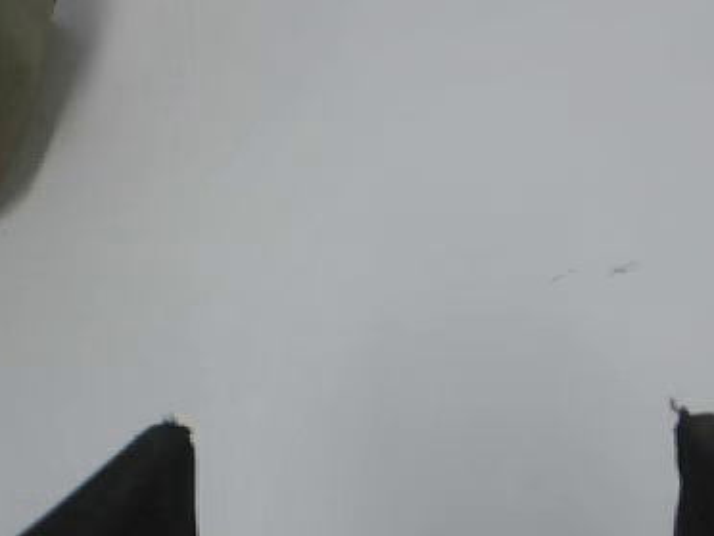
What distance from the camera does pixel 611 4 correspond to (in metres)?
0.52

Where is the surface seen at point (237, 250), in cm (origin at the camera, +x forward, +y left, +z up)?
(43.3, 5.4, 0.8)

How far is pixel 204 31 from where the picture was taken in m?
0.52

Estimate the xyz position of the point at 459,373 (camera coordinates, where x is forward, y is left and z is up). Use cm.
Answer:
(38.9, -4.3, -4.4)

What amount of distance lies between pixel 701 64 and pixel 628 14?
5.2 centimetres

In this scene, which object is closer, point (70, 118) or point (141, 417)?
point (141, 417)

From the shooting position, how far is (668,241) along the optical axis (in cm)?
42.5

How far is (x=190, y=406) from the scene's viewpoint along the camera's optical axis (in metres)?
0.39

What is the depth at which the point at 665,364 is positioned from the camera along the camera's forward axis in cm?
38.7

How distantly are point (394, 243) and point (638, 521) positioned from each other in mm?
163

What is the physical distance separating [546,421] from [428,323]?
0.07 m

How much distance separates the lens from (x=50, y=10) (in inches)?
19.47

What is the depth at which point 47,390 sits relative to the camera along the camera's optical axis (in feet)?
1.30

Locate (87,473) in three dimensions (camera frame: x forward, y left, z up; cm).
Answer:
(37.3, 10.3, -7.9)

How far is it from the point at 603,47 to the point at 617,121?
0.06m

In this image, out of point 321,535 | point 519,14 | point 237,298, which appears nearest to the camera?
point 321,535

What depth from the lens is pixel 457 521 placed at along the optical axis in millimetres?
352

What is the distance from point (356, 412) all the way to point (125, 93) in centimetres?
21.6

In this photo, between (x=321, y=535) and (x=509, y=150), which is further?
(x=509, y=150)

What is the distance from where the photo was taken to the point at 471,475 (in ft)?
1.19

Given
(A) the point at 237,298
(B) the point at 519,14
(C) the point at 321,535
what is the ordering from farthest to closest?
(B) the point at 519,14, (A) the point at 237,298, (C) the point at 321,535

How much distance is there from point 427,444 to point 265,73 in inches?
8.85

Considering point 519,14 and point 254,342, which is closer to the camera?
point 254,342
